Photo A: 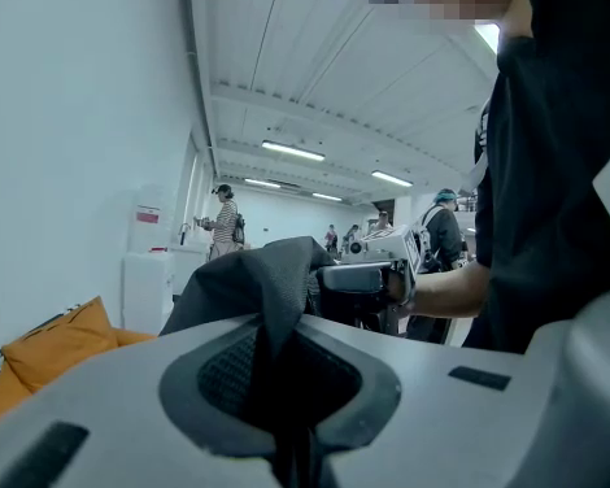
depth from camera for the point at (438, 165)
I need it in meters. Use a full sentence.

In this image, the depth of the point at (438, 165) is roughly 3.38 m.

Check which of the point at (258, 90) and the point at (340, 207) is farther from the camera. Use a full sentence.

From the camera's viewpoint, the farther of the point at (258, 90) and the point at (340, 207) is the point at (340, 207).

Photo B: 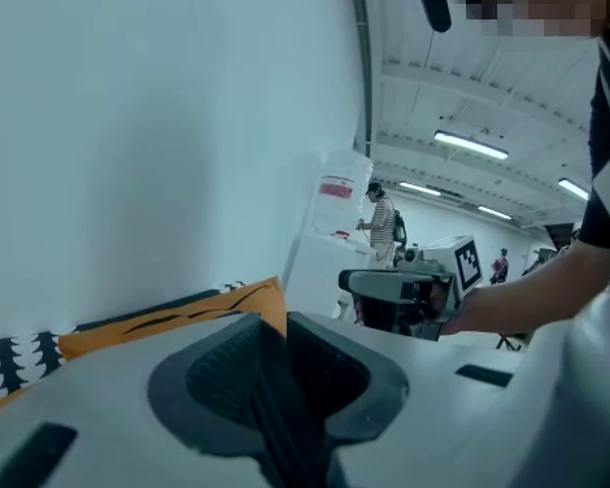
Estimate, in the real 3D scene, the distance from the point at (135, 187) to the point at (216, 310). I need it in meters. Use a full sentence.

The estimated distance from the point at (216, 310) to the point at (135, 187) is 0.26 m.

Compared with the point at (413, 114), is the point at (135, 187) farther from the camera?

No.

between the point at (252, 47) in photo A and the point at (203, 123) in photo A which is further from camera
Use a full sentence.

In terms of distance to the camera, between the point at (252, 47) in photo A and the point at (203, 123) in photo A the larger belongs to the point at (203, 123) in photo A.

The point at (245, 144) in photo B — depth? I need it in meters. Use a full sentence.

The depth at the point at (245, 144) in photo B is 0.45 m.

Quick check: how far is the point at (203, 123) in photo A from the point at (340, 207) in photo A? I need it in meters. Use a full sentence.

From the point at (203, 123) in photo A to the point at (340, 207) in photo A it is 3.73 m.

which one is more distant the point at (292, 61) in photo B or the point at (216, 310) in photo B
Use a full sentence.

Between the point at (292, 61) in photo B and the point at (216, 310) in photo B, the one lying at greater depth is the point at (292, 61) in photo B.

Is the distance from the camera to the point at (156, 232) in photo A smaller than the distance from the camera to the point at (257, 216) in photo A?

Yes.

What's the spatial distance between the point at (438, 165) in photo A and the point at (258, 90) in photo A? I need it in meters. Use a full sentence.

Taking depth into account, the point at (438, 165) in photo A and the point at (258, 90) in photo A are 3.49 m apart.

